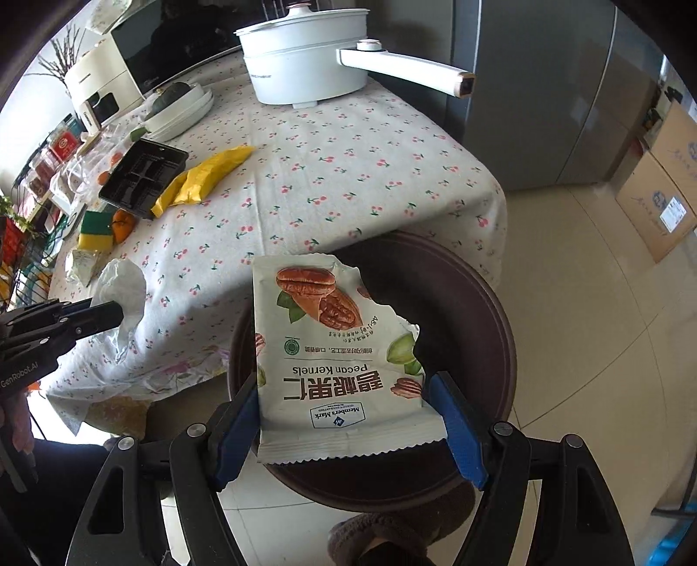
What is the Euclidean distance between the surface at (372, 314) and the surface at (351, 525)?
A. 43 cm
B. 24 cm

A.

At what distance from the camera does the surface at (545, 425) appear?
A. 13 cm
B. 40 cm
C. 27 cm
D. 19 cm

B.

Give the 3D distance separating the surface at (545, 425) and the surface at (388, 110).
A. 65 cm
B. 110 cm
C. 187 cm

A.

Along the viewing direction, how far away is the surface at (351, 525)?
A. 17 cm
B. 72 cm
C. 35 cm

C.

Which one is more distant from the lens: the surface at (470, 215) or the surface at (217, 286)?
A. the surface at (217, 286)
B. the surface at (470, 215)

B.

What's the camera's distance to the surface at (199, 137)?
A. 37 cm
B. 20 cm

A.

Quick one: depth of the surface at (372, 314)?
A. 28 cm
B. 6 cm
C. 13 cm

C.

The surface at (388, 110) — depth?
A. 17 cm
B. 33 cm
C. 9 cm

B.

